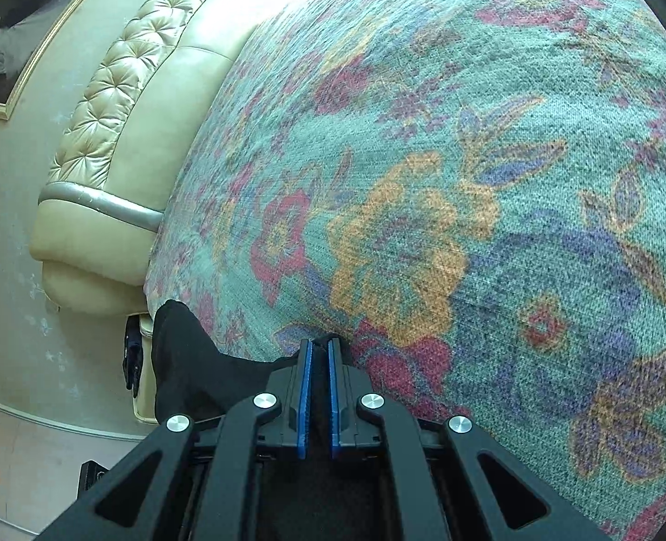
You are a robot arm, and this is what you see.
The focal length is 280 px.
### depth of the surface at 486,65
0.077 m.

### What margin of depth does the surface at 140,413 have over the surface at 352,141?
0.715 m.

### Camera distance of the floral bed located at 482,185?
0.077 m.

### Give me the depth of the surface at 493,394.
0.065 m.

### Find which of the surface at 311,121 and the surface at 384,108 lies farther from the camera.
The surface at 311,121.

### At what distance from the camera does the surface at 479,359 appear?
0.071 m.

